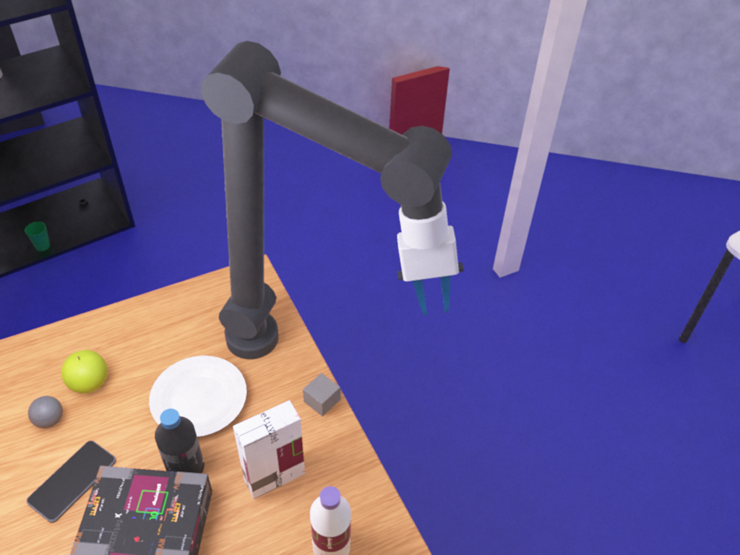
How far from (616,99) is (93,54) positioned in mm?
2209

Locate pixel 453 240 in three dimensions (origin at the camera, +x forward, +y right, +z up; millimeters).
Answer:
(1116, 123, 55)

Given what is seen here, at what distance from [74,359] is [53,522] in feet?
0.922

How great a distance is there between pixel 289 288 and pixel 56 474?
141.1 centimetres

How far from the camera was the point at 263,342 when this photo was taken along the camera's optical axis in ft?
4.704

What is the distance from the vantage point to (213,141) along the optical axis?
316.7 cm

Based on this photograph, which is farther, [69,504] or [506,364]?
[506,364]

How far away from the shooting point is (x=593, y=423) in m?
2.299

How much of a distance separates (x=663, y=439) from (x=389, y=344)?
88.5 cm

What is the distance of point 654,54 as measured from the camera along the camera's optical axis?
109.01 inches

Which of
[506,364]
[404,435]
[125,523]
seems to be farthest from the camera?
[506,364]

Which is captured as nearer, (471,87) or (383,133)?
(383,133)

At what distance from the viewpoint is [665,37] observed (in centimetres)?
271.3

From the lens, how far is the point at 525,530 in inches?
81.29

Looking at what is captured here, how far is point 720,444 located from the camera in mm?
2260

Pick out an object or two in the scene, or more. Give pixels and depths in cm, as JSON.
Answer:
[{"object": "ball", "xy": [45, 412], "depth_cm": 130.2}, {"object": "block", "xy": [321, 394], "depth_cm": 135.1}]

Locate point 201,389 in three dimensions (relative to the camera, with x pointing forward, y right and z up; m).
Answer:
(1.398, -0.310, -0.206)

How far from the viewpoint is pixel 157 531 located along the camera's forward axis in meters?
1.156
